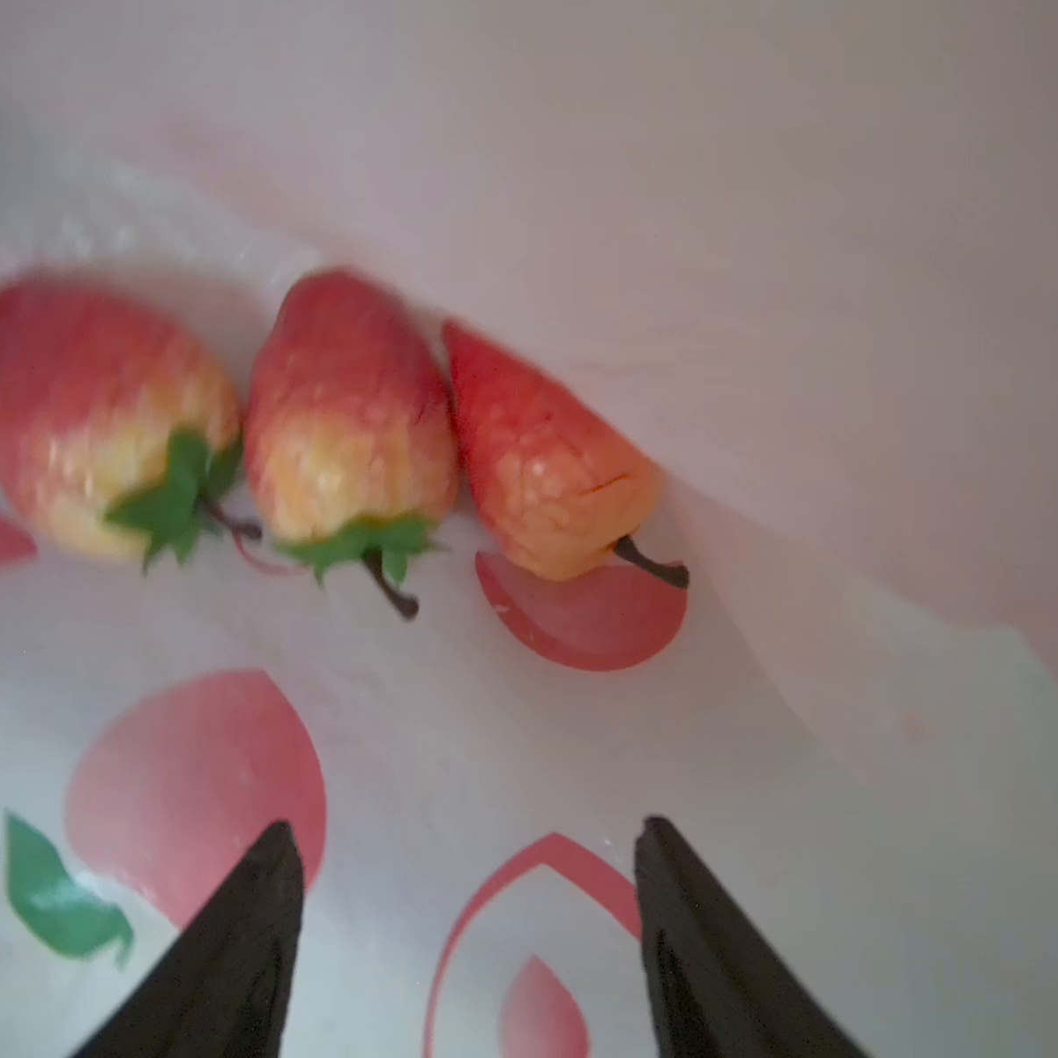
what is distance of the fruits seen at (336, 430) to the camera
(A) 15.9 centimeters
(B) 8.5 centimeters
A
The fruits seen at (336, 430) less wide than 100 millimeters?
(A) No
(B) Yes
B
